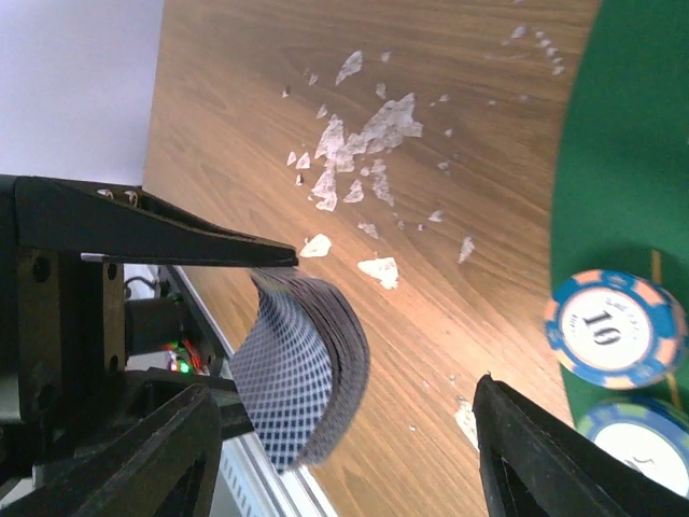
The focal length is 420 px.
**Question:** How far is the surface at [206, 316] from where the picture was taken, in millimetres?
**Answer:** 455 millimetres

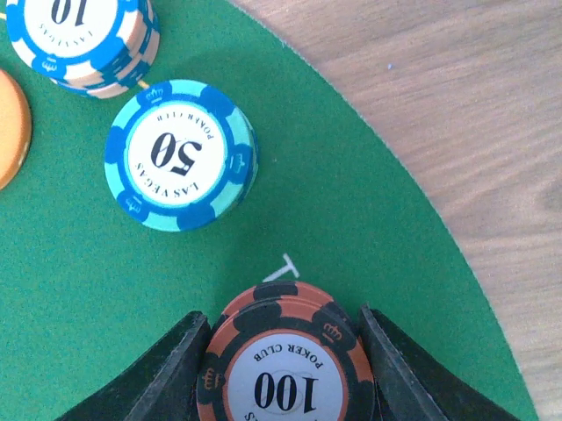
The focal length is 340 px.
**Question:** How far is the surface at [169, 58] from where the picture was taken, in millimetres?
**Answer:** 108 millimetres

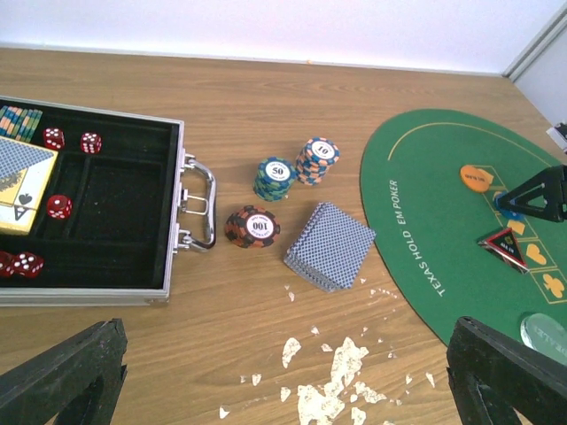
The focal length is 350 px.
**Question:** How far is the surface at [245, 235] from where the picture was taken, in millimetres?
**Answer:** 324 millimetres

